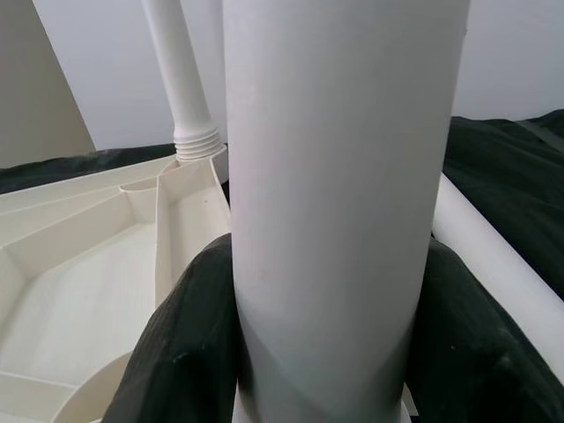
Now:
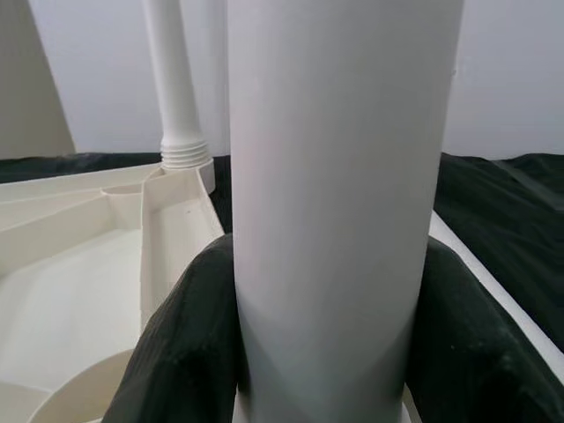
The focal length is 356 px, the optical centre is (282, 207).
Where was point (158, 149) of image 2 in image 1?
[172, 141]
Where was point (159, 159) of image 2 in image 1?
[174, 151]
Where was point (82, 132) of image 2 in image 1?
[99, 131]
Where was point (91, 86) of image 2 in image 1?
[101, 85]
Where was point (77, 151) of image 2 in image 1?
[96, 148]
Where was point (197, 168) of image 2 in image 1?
[211, 158]
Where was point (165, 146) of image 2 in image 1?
[177, 138]
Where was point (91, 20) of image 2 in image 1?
[92, 19]
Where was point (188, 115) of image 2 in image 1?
[197, 105]
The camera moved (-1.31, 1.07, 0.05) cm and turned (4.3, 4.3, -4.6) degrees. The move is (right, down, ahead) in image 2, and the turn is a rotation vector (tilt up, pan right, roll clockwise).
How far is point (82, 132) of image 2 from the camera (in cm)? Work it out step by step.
Match in image 1: (99, 131)
Lens distortion: small
With the camera's turn undone = (99, 131) rotated by (-4.3, -4.3, 4.6) degrees = (73, 140)
Disparity in x = 73 − 82 = -9 px, too small to triangulate
Estimated depth ≈ 49.8 cm
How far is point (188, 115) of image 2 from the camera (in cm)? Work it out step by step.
Match in image 1: (197, 105)
Lens distortion: small
With the camera's turn undone = (197, 105) rotated by (-4.3, -4.3, 4.6) degrees = (178, 124)
Disparity in x = 178 − 188 = -10 px
Pixels from centre = 178 − 282 = -104 px
Depth = (focal length × move right − pixels from centre × move ahead) / disparity = (356 × (-1.31) − (-104) × 0.05) / (-10) = (-466.36 − (-5.2)) / (-10) = -461.16 / (-10) = 46.1 cm
